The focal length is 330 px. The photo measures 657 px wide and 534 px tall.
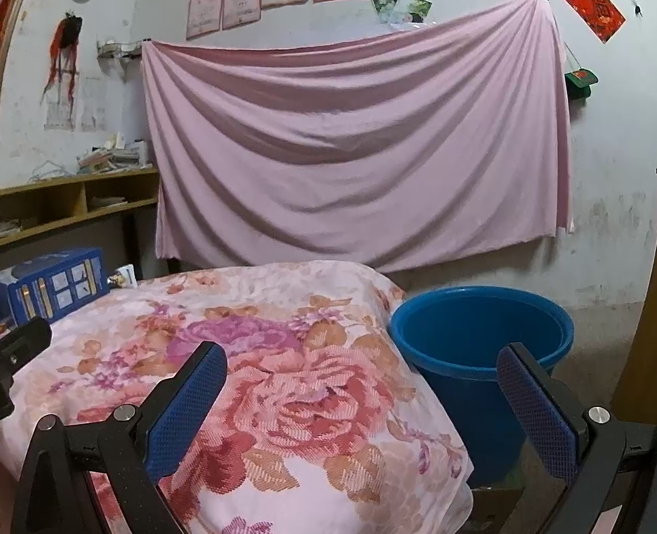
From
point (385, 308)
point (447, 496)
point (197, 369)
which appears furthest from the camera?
point (385, 308)

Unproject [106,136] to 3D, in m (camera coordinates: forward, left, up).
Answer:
(1.273, 1.160, 0.640)

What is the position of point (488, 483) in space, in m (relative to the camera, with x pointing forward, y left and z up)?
(0.406, -0.257, -0.371)

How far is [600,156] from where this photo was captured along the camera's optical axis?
40.85 inches

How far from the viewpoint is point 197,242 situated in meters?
1.337

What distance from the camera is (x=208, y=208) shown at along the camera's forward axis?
4.233 ft

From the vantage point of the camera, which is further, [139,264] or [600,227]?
[139,264]

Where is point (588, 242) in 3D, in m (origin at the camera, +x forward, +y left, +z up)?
(1.168, -1.222, 0.102)

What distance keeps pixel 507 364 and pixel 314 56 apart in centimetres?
134.4

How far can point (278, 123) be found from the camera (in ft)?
3.982

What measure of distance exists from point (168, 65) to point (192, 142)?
1.456 ft

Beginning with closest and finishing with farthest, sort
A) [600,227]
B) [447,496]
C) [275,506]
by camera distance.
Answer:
[275,506] → [447,496] → [600,227]

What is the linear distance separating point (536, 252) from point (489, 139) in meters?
0.556

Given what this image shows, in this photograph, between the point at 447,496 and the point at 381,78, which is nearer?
the point at 447,496

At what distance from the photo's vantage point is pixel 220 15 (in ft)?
3.754

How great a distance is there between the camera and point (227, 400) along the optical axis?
0.211m

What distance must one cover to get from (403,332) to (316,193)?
92.1 cm

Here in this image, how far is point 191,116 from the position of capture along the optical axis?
122.8 cm

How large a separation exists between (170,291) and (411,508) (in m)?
0.442

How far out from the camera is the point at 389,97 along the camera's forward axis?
1.134 m

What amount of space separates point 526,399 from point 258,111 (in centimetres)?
137.4

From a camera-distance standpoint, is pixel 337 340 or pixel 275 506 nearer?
pixel 275 506

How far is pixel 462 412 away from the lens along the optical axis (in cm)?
34.0
